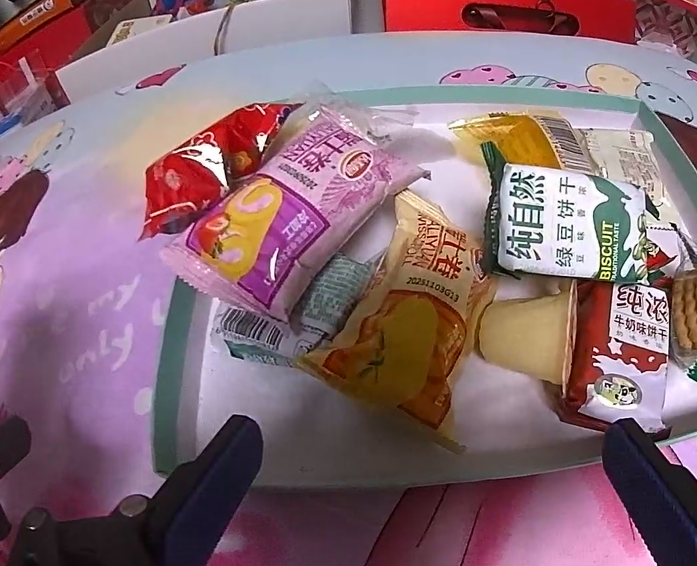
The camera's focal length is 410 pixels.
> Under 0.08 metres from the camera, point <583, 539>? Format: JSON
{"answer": false}
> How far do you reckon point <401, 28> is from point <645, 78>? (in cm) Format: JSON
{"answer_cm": 27.4}
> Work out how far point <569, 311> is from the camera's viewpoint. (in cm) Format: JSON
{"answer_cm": 13.6}
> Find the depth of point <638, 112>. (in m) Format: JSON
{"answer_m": 0.230}
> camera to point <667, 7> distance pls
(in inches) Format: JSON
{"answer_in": 14.7}
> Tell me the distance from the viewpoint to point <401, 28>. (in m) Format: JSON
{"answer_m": 0.411}
